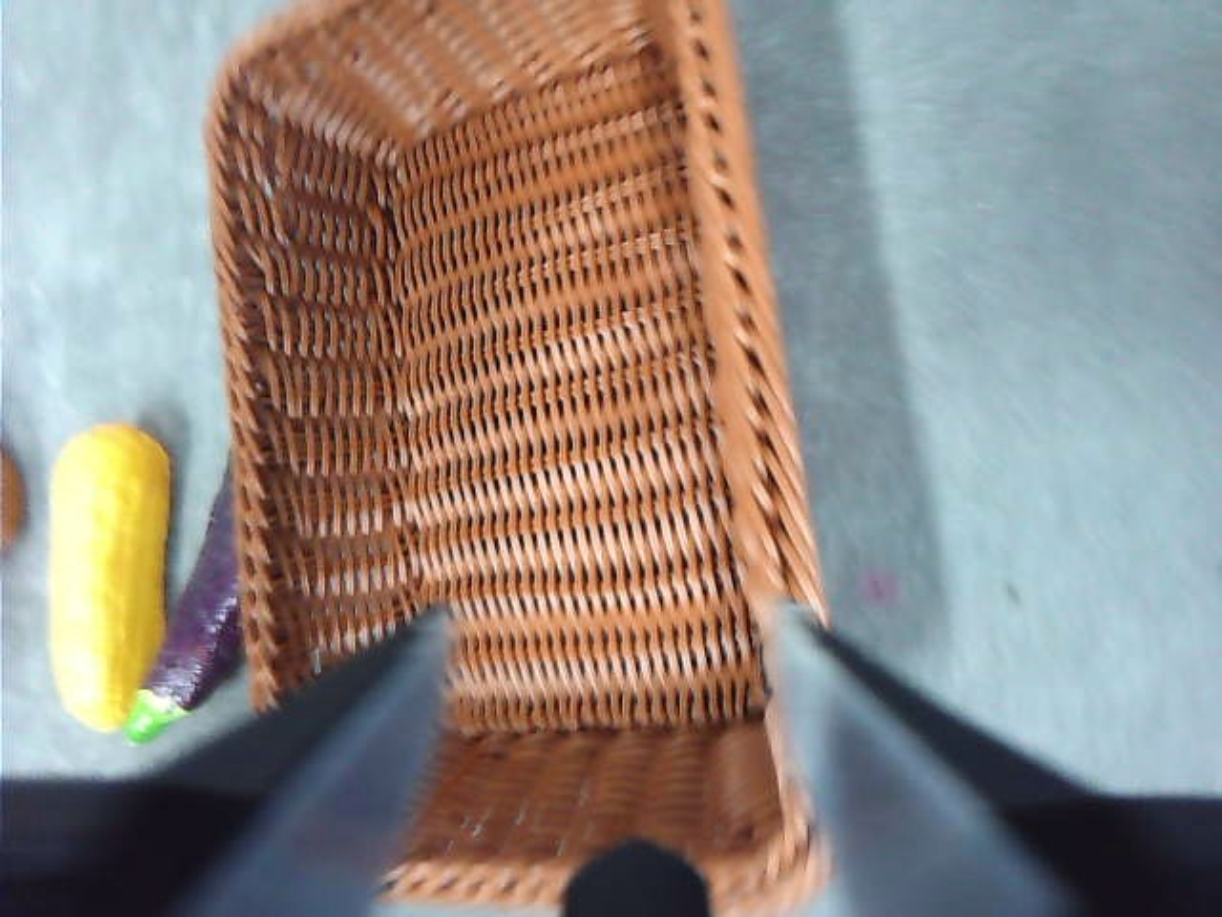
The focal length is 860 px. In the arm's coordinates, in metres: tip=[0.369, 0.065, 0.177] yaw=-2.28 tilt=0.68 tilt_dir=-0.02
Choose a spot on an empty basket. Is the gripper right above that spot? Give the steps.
Empty basket: pixel (533, 383)
Where the gripper would land: (864, 619)
Error right in the picture ~ -0.108 m
Error up in the picture ~ 0.078 m
Picture right, in the arm's axes = (cos(yaw), sin(yaw)) = (cos(-2.28), sin(-2.28)) = (-0.651, -0.759)
Picture up, in the arm's axes = (-sin(yaw), cos(yaw)) = (0.759, -0.651)
Move = error right * picture right + error up * picture up = -0.108 * (-0.651, -0.759) + 0.078 * (0.759, -0.651) = (0.130, 0.031) m
Goal = tip + move = (0.369, 0.065) + (0.130, 0.031) = (0.499, 0.096) m
Length of the move = sqrt(0.130**2 + 0.031**2) = 0.134 m
Lined up (within 0.02 m)? 0.134 >= 0.02, so no
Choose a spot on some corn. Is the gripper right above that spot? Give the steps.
Corn: pixel (104, 575)
Where the gripper would land: (864, 619)
Error right in the picture ~ -0.311 m
Error up in the picture ~ 0.007 m
Picture right, in the arm's axes = (cos(yaw), sin(yaw)) = (cos(-2.28), sin(-2.28)) = (-0.651, -0.759)
Picture up, in the arm's axes = (-sin(yaw), cos(yaw)) = (0.759, -0.651)
Move = error right * picture right + error up * picture up = -0.311 * (-0.651, -0.759) + 0.007 * (0.759, -0.651) = (0.208, 0.231) m
Goal = tip + move = (0.369, 0.065) + (0.208, 0.231) = (0.577, 0.296) m
Length of the move = sqrt(0.208**2 + 0.231**2) = 0.311 m
Lined up (within 0.02 m)? 0.311 >= 0.02, so no
